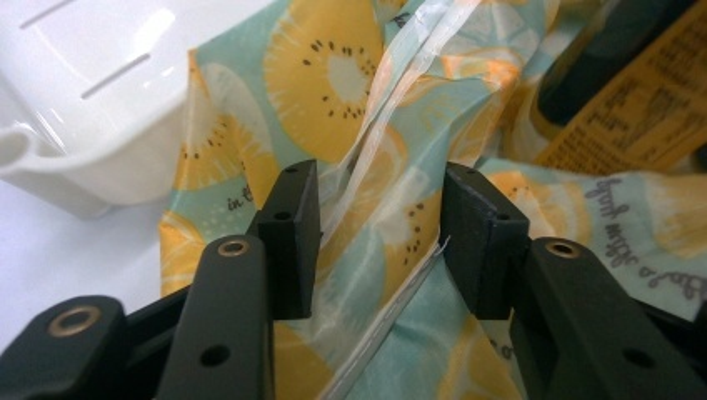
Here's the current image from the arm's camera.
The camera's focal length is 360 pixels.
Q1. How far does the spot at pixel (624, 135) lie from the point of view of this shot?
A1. 97 millimetres.

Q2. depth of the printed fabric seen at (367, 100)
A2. 110 millimetres.

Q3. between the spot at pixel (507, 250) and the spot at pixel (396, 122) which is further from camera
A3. The spot at pixel (396, 122).

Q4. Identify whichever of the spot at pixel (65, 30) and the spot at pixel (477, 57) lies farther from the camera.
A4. The spot at pixel (65, 30).

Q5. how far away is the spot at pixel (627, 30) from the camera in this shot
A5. 86 millimetres.

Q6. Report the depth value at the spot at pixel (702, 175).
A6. 87 millimetres.

